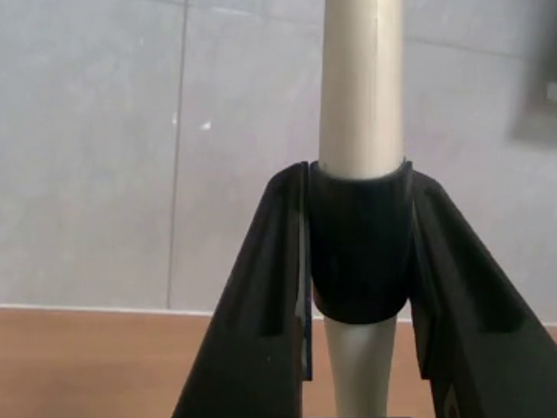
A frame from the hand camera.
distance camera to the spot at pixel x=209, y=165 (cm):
58.0
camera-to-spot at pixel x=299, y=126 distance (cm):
56.7
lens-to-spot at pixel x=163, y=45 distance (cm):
52.1
